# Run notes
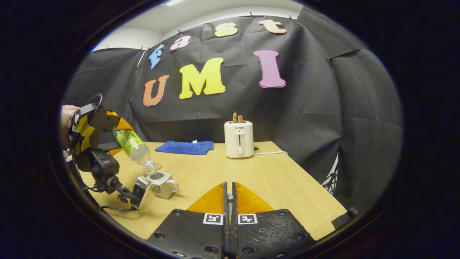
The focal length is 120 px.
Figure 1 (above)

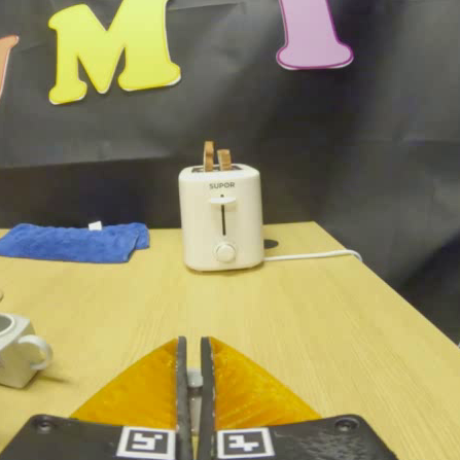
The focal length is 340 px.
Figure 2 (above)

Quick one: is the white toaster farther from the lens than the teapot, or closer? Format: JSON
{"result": "farther"}
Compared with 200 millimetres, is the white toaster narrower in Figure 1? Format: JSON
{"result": true}
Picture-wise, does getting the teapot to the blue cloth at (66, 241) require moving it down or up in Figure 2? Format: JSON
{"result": "up"}
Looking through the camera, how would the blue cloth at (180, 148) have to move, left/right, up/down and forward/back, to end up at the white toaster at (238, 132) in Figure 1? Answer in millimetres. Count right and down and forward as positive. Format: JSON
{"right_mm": 333, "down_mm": -87, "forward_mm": -176}
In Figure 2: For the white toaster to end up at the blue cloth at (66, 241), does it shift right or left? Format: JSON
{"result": "left"}
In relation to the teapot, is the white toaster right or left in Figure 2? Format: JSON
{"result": "right"}
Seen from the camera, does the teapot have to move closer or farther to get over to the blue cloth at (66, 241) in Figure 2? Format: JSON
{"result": "farther"}
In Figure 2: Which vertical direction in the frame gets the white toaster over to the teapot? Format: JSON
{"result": "down"}
